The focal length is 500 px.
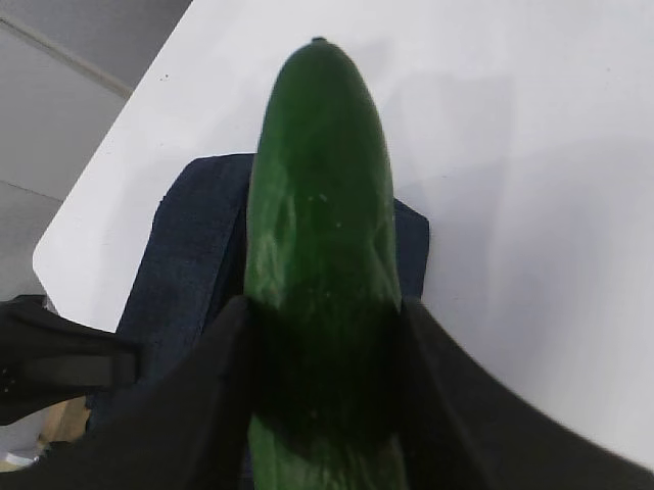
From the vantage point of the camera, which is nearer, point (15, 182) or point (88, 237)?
point (88, 237)

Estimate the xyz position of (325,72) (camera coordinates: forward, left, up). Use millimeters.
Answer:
(112, 1, 34)

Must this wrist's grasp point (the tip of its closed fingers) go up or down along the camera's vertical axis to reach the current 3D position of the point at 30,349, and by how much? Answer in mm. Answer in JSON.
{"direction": "down", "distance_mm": 38}

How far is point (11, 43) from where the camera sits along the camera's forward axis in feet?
3.828

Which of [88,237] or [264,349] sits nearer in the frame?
[264,349]

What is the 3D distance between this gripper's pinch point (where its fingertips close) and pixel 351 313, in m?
0.020

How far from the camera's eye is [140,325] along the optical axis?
11.41 inches

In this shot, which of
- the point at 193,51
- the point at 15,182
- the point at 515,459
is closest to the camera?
the point at 515,459

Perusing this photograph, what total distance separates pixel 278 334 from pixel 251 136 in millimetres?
476

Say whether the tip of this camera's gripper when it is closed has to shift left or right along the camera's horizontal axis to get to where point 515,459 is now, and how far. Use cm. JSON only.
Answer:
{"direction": "right", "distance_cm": 2.3}

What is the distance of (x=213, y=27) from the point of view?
0.650 meters

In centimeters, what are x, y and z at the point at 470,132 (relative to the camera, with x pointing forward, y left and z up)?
(42.0, -11.8, 7.9)

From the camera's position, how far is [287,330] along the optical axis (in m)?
0.104

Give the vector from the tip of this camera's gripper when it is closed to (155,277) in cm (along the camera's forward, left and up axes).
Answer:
(16.9, 9.9, -0.4)

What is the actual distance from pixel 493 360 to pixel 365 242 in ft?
0.972

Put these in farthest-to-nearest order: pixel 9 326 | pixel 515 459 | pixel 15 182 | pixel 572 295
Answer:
pixel 15 182, pixel 572 295, pixel 9 326, pixel 515 459

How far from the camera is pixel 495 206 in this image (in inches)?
15.42

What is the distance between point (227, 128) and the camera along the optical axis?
0.584 meters

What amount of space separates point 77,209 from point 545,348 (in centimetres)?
62.6

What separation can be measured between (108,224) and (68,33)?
843mm

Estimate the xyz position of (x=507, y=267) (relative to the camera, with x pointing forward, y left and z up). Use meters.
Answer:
(0.375, -0.132, -0.031)

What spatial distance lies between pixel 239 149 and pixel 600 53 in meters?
0.358

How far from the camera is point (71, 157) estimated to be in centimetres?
136.8

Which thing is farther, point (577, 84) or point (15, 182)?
point (15, 182)

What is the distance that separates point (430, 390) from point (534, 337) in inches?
11.97

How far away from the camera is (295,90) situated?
111 millimetres

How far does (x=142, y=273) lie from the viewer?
0.957 ft
